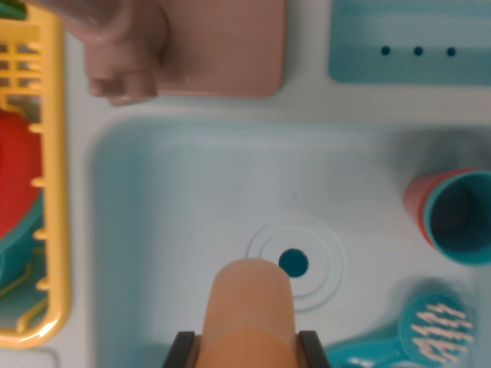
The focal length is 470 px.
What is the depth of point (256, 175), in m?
0.277
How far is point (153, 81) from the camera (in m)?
0.170
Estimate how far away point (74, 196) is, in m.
0.223
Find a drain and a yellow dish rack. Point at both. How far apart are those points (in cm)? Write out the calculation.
Drain: pixel (301, 244), depth ≈ 28.0 cm
Yellow dish rack: pixel (36, 34), depth ≈ 22.2 cm
Difference across the image ≈ 16.8 cm
Depth difference = 28.0 - 22.2 = 5.8 cm
Straight-line distance = √(difference across the image² + depth difference²) = √(16.8² + 5.8²) = 17.8 cm
